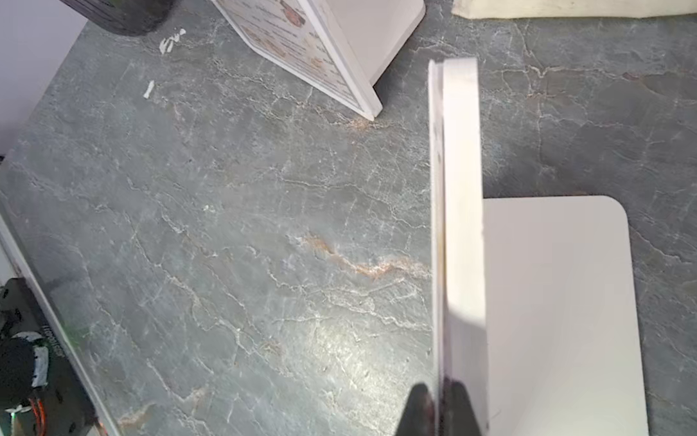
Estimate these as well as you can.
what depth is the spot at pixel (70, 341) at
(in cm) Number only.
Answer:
51.8
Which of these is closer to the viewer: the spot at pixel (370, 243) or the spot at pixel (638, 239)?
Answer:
spot at pixel (638, 239)
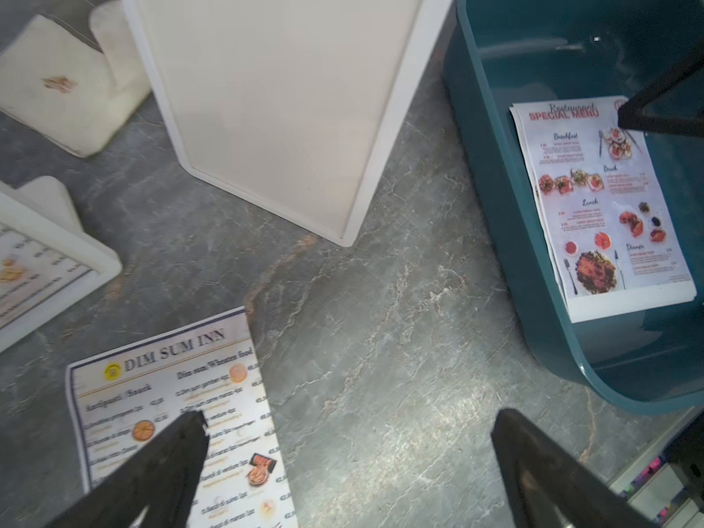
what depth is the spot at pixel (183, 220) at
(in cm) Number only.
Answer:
26.0
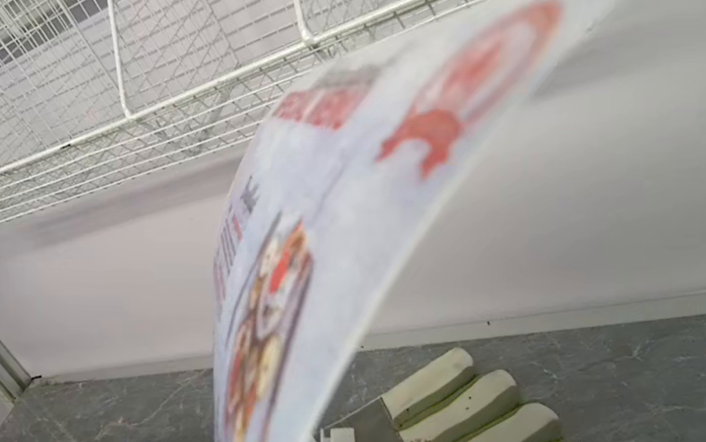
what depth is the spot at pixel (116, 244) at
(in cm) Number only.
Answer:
57.9
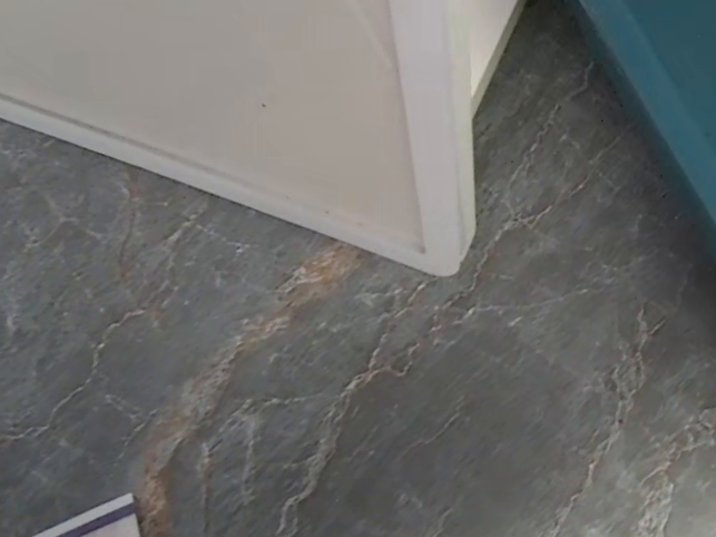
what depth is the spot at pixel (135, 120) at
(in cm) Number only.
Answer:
23.5
